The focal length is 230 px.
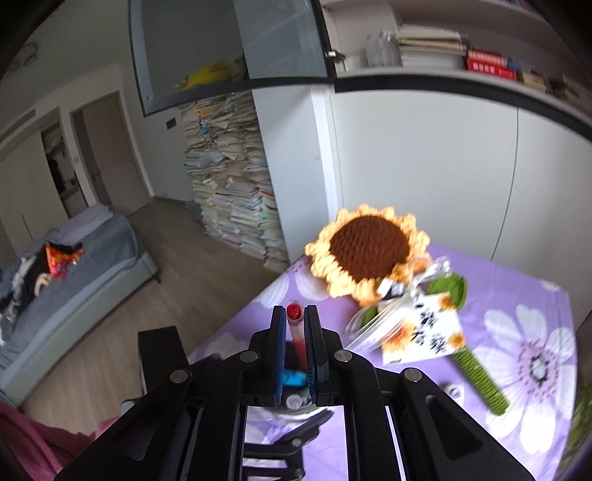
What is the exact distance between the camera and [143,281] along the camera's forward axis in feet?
3.95

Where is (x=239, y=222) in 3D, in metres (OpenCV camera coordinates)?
(-0.308, -0.177, 1.270)

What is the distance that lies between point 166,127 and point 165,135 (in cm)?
12.7

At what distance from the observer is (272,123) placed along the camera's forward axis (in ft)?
2.10

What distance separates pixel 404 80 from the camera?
1.303 ft

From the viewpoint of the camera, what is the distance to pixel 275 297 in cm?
36.8

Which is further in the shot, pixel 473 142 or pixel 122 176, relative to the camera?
pixel 122 176

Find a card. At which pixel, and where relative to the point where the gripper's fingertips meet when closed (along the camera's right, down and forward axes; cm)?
(429, 329), offset (16.6, 5.8, 10.5)

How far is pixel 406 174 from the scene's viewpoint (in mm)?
541

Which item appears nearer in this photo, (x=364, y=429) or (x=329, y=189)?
(x=364, y=429)

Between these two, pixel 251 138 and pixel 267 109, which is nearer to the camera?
pixel 267 109

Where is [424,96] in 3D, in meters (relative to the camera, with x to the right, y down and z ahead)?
(0.312, -0.375, 0.380)

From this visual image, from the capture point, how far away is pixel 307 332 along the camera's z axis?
0.317 feet

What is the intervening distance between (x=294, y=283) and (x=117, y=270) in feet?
4.04

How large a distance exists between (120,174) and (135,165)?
0.29 meters

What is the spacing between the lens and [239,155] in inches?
38.13

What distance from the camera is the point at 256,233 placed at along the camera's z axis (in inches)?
47.83

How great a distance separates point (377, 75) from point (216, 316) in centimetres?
113.6
